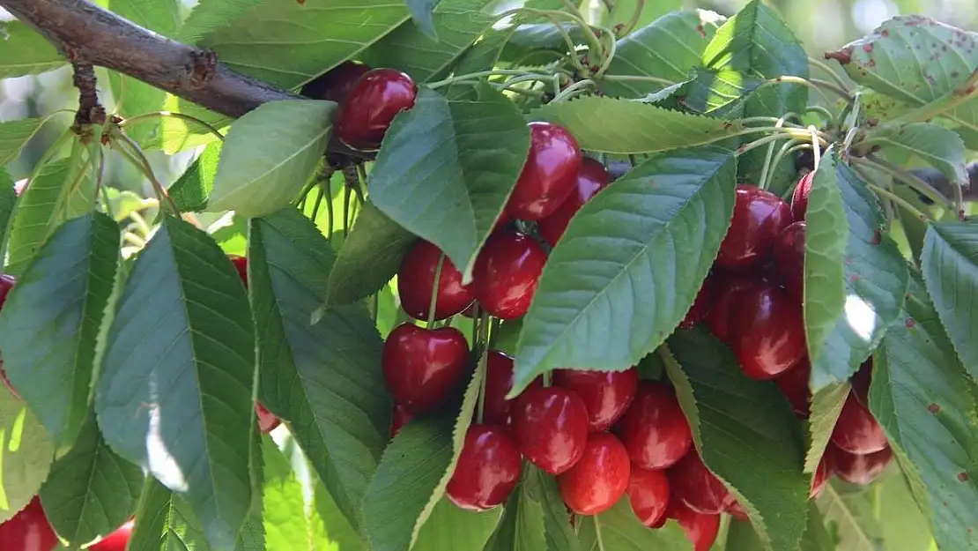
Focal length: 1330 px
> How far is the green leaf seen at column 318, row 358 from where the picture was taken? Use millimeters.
It's about 355 mm away.
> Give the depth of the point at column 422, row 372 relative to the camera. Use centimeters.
Its depth is about 34.3 cm.
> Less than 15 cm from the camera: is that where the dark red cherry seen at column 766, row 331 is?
no
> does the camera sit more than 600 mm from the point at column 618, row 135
no
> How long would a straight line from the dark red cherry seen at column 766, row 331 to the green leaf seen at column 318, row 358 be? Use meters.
Just about 0.117 m.
